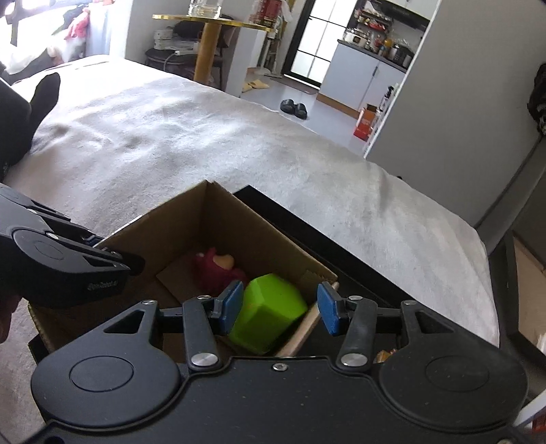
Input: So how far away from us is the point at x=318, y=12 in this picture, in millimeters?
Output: Roughly 2295 mm.
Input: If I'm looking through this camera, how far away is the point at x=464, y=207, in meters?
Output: Roughly 1.352 m.
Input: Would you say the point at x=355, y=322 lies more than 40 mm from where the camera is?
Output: Yes.
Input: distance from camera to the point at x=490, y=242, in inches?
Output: Roughly 45.2 in.
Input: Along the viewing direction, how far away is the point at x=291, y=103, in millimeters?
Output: Roughly 1957 mm.
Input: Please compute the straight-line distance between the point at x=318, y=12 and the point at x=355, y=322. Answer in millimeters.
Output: Roughly 3476 mm.
